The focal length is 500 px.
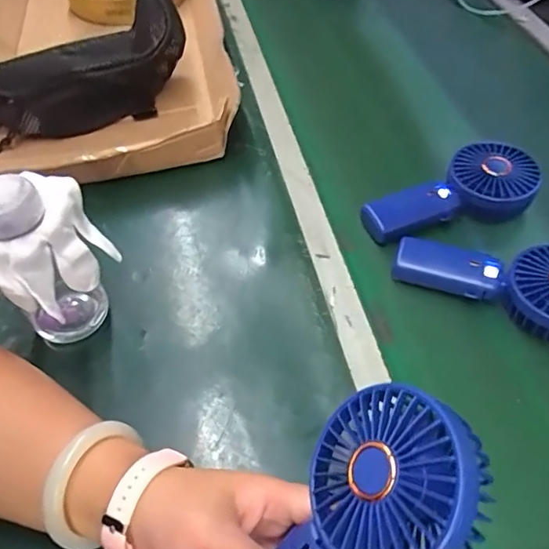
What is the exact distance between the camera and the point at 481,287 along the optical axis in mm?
440

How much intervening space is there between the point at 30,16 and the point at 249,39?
0.377 metres

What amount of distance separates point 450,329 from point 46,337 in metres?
0.350

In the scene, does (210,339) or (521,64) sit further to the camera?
(521,64)

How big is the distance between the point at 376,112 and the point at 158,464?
0.566m

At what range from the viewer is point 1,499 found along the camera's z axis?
0.317m

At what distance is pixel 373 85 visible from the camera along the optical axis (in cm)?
72.9

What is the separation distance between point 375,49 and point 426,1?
0.778 ft

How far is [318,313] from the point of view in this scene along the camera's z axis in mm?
434

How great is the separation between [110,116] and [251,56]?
22.5 centimetres

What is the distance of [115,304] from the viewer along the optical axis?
44.8 cm

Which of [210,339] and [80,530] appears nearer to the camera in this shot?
[80,530]

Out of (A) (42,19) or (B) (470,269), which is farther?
(A) (42,19)

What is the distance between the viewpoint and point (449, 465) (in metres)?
0.220

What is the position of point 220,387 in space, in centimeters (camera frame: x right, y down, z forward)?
(-4.3, 9.1, 40.5)

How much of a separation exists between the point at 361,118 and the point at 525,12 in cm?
32.5

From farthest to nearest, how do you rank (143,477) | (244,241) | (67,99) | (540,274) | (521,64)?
(521,64), (67,99), (244,241), (540,274), (143,477)

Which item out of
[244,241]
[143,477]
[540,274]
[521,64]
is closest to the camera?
[143,477]

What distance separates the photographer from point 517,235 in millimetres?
506

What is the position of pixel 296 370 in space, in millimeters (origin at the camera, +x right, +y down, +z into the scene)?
(17, 76, 401)

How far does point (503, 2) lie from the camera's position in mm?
784

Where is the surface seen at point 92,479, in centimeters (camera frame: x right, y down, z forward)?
(-11.1, 12.5, 30.6)

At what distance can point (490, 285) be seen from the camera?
1.443ft
